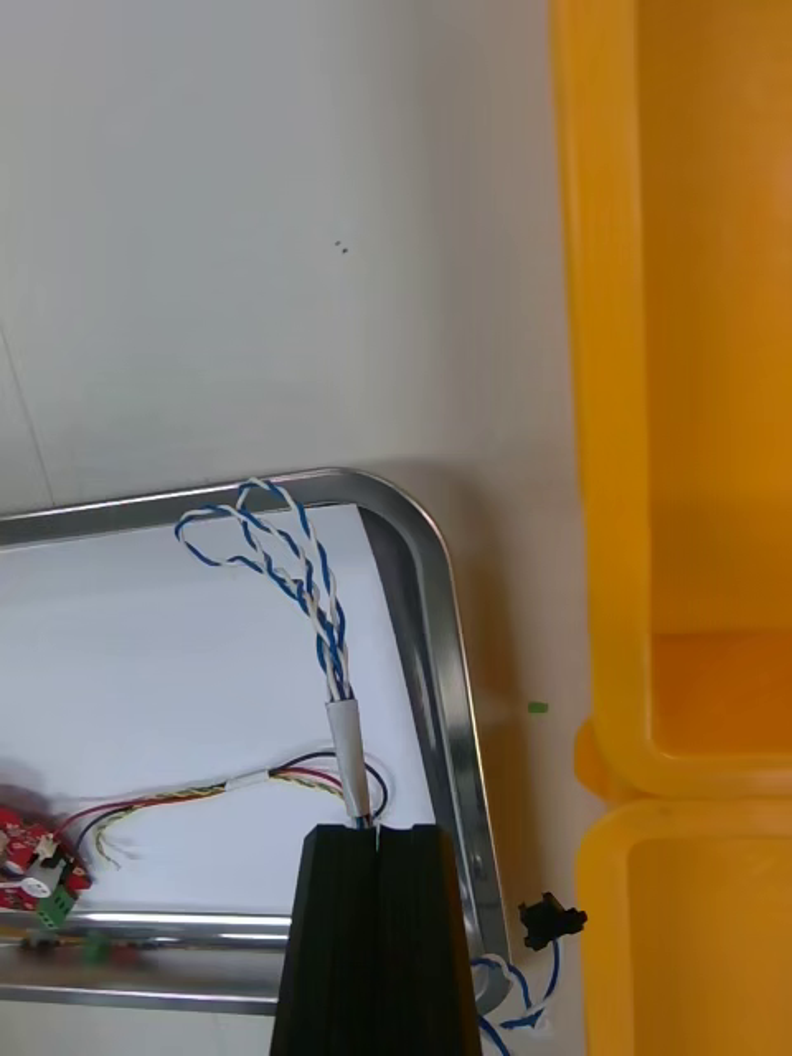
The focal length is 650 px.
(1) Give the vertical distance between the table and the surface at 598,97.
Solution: 6.4 cm
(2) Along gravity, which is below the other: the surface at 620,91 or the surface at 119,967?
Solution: The surface at 119,967
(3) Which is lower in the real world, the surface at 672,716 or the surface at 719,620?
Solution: The surface at 719,620
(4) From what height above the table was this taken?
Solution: 23.5 cm
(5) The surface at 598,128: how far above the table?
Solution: 6.4 cm
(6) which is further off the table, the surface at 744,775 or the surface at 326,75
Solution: The surface at 744,775
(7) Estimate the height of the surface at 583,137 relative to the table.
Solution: 6.4 cm
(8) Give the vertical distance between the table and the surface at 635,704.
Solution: 6.8 cm
